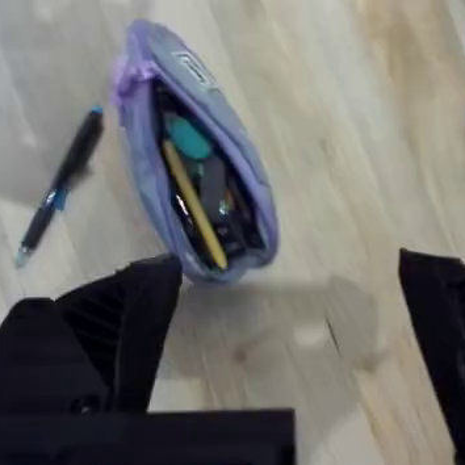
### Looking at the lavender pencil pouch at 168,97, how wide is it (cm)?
8.3 cm.

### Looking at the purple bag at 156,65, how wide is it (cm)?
8.3 cm.

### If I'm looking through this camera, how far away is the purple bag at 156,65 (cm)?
33.9 cm.

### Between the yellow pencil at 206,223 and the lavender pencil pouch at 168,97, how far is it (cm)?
10.1 cm.

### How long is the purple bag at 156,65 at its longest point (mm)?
203 mm.

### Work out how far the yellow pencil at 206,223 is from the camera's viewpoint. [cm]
38.7 cm.

